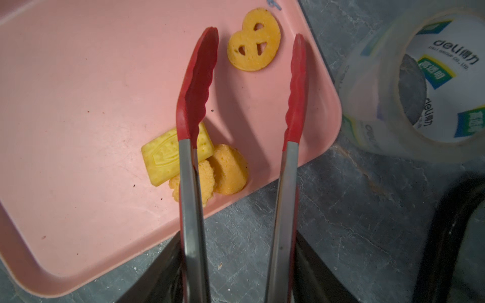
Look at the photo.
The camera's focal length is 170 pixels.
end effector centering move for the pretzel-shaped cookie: Right: 1.0 cm / up: 9.9 cm.
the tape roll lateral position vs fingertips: Right: 16.5 cm.
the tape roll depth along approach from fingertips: 10.4 cm.
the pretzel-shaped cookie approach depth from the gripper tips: 9.9 cm.
